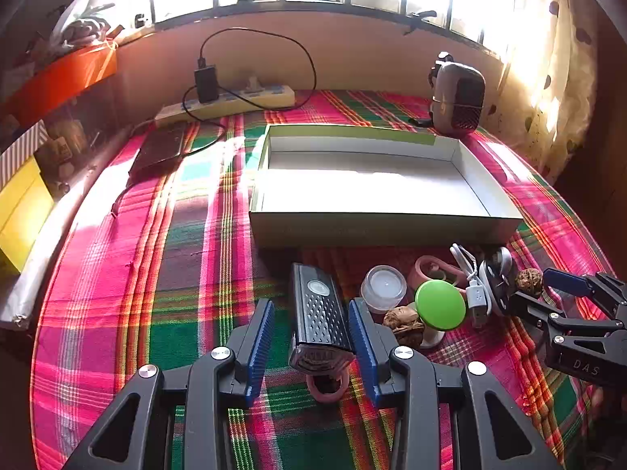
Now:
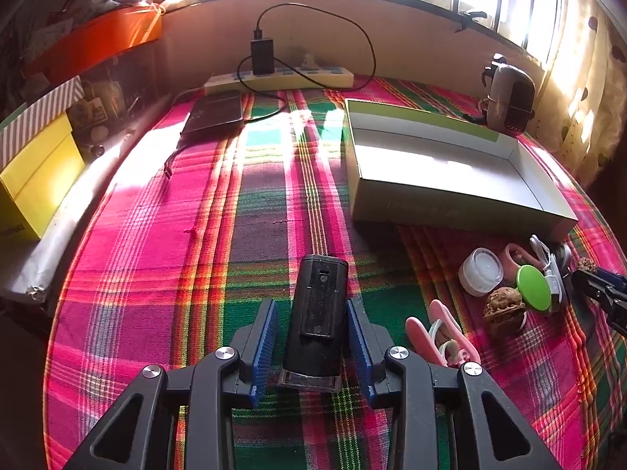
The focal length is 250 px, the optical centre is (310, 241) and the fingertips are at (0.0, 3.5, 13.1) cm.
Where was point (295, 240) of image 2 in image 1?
[206, 269]
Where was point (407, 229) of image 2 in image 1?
[312, 252]
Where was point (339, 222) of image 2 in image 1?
[245, 250]
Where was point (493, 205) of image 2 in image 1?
[405, 218]
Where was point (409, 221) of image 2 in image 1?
[316, 244]
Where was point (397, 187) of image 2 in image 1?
[289, 216]
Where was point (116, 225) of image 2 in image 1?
[77, 261]
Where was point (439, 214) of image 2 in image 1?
[343, 235]
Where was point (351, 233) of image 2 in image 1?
[254, 260]
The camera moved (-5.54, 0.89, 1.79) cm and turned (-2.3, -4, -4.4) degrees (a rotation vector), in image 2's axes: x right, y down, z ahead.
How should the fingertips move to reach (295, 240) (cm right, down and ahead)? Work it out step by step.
Same point in image 1: (206, 269)
Lens distortion: too large to triangulate
Depth by eye: about 16.0 cm
Right of the camera = (x - centre x) * depth / focal length = (295 - 310) * 16.0 / 250 = -1.0 cm
Down from the camera = (y - centre y) * depth / focal length = (240 - 241) * 16.0 / 250 = -0.1 cm
From the fingertips = (right, down, depth) - fingertips = (-1.0, -0.1, 16.0) - (0.0, 3.5, 13.1) = (-1.0, -3.6, 2.9) cm
Would closing now pinch that exact spot? no
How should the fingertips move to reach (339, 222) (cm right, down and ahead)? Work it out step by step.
Same point in image 1: (245, 250)
Lens distortion: small
Without the rotation = (245, 250) rotated by (2.3, 4, 4.4) degrees = (263, 236)
Disparity in x = 263 - 339 = -76 px
Pixels from centre = 263 - 310 = -47 px
Depth = (focal length * move right - pixels from centre * move ahead) / disparity = (250 * (-5.54) - (-47) * 1.79) / (-76) = (-1385 - (-84.13)) / (-76) = -1300.87 / (-76) = 17.1 cm
Right of the camera = (x - centre x) * depth / focal length = (339 - 310) * 17.1 / 250 = 2.0 cm
Down from the camera = (y - centre y) * depth / focal length = (222 - 241) * 17.1 / 250 = -1.3 cm
From the fingertips = (right, down, depth) - fingertips = (2.0, -1.3, 17.1) - (0.0, 3.5, 13.1) = (2.0, -4.8, 4.0) cm
Would closing now pinch that exact spot? no
